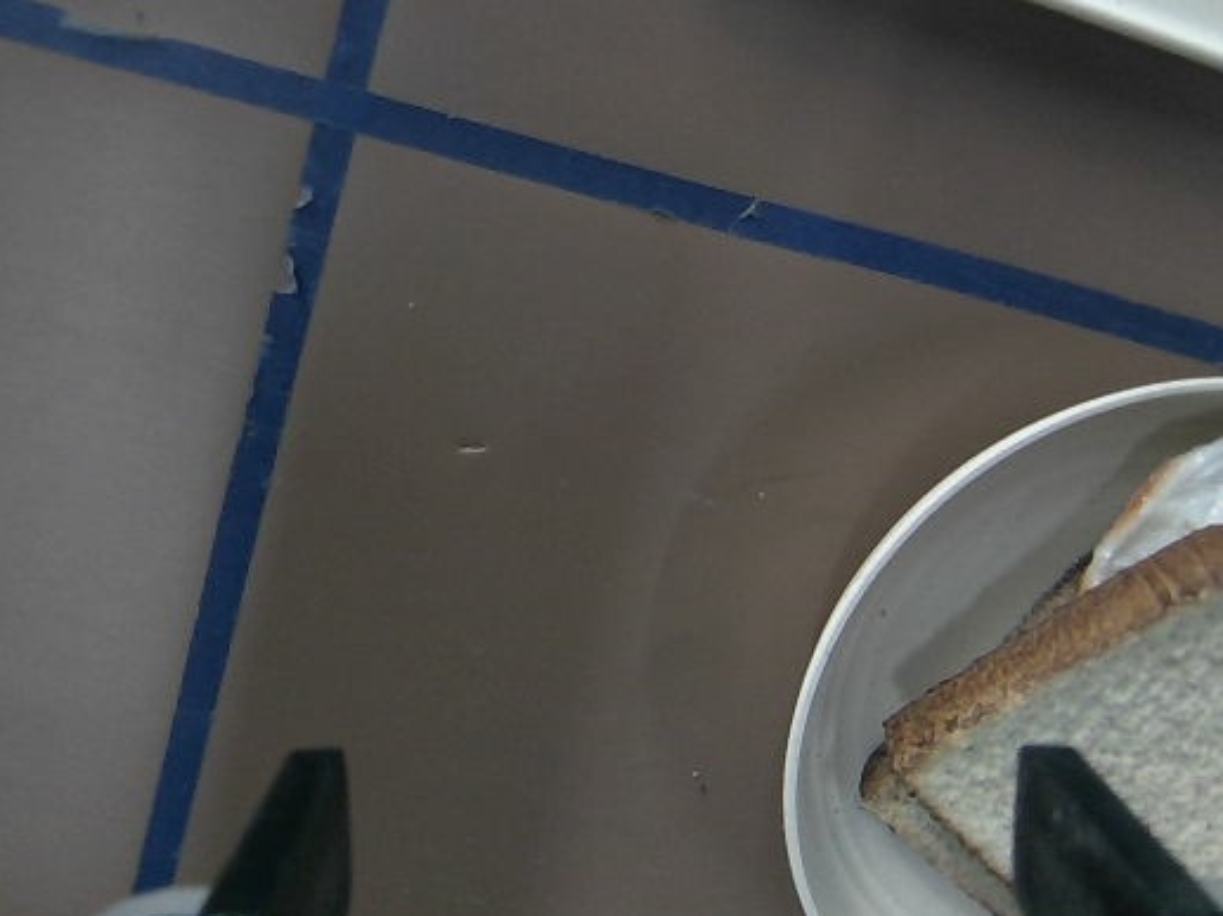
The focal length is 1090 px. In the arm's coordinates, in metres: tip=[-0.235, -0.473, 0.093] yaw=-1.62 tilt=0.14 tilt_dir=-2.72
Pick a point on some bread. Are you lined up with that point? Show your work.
Bread: pixel (1186, 673)
Going straight down, the gripper lands at: (606, 514)
Gap right in the picture ≈ 0.134 m
Gap up in the picture ≈ -0.034 m
Picture right, in the arm's axes = (cos(yaw), sin(yaw)) = (cos(-1.62), sin(-1.62)) = (-0.049, -0.999)
Picture up, in the arm's axes = (-sin(yaw), cos(yaw)) = (0.999, -0.049)
Move = gap right × picture right + gap up × picture up = 0.134 × (-0.049, -0.999) + (-0.034) × (0.999, -0.049) = (-0.041, -0.132) m
Goal = tip + move = (-0.235, -0.473) + (-0.041, -0.132) = (-0.276, -0.605) m
Distance to move = √((-0.041)² + (-0.132)²) = 0.138 m
Lined up (within 0.02 m)? 0.138 ≥ 0.02, so no
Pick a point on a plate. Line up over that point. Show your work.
Plate: pixel (982, 545)
Going straight down, the gripper lands at: (606, 514)
Gap right in the picture ≈ 0.094 m
Gap up in the picture ≈ -0.010 m
Picture right, in the arm's axes = (cos(yaw), sin(yaw)) = (cos(-1.62), sin(-1.62)) = (-0.049, -0.999)
Picture up, in the arm's axes = (-sin(yaw), cos(yaw)) = (0.999, -0.049)
Move = gap right × picture right + gap up × picture up = 0.094 × (-0.049, -0.999) + (-0.010) × (0.999, -0.049) = (-0.015, -0.093) m
Goal = tip + move = (-0.235, -0.473) + (-0.015, -0.093) = (-0.250, -0.566) m
Distance to move = √((-0.015)² + (-0.093)²) = 0.094 m
Lined up before the move (within 0.02 m)? 0.094 ≥ 0.02, so no
